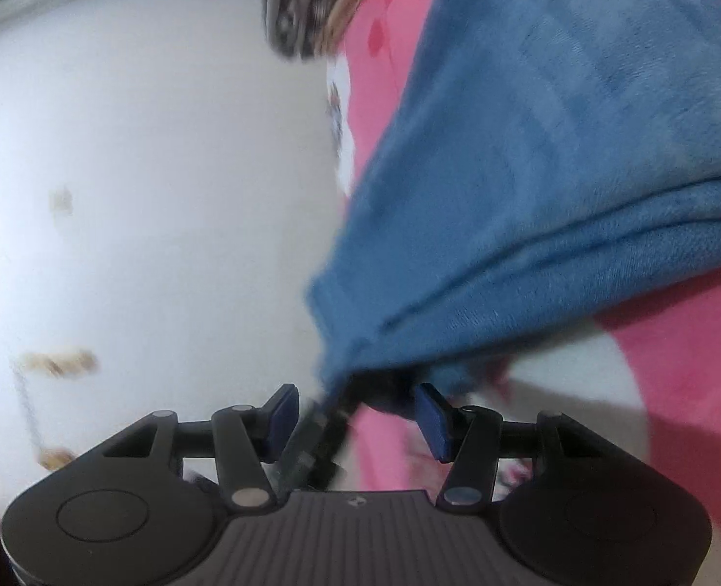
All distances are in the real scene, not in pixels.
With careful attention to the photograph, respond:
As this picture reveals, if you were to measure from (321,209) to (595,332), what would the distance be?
1.179 metres

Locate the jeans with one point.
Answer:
(530, 214)

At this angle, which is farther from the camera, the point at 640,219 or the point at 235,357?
the point at 235,357

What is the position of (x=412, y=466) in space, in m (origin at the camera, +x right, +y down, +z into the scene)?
(0.051, 0.170, 0.325)

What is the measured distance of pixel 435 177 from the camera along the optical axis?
0.199m

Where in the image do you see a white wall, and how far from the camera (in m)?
(141, 165), 1.058 m

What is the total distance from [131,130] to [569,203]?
1418 mm

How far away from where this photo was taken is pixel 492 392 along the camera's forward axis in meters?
0.196

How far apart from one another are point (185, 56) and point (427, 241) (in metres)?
1.403

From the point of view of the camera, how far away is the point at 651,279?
0.243ft

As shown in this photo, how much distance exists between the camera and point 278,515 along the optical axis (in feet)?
0.169

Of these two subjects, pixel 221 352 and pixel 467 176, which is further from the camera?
pixel 221 352

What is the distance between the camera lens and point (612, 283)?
0.276 feet

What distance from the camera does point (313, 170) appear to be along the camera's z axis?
1217mm

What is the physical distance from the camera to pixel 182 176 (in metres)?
1.104

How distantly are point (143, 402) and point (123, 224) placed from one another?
2.097ft

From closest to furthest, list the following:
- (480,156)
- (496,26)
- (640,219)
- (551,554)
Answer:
(551,554), (640,219), (496,26), (480,156)

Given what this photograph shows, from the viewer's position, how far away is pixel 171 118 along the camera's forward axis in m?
1.072

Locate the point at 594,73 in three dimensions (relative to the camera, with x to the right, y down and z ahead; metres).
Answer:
(0.069, -0.066, 0.076)
